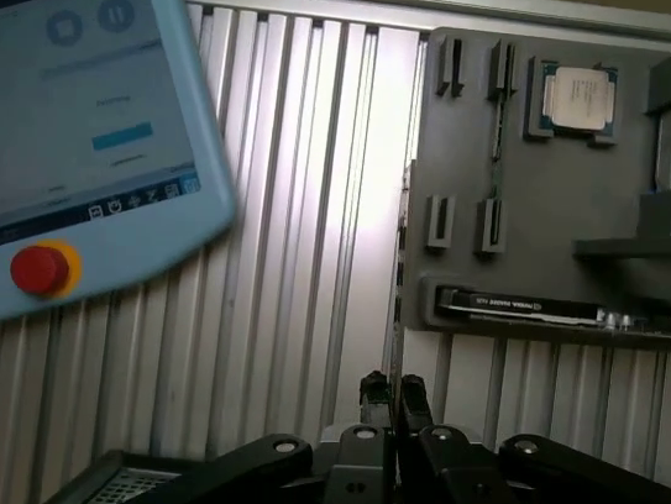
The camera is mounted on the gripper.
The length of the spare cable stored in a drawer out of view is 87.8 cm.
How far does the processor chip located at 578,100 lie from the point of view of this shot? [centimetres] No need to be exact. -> roughly 33 cm
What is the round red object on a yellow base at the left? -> An emergency stop button
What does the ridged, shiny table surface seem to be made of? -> Metal
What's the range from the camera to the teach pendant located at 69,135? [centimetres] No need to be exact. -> roughly 32 cm
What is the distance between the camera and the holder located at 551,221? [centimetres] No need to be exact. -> roughly 34 cm
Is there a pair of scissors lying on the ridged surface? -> No
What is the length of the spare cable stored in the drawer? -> 87.8 cm
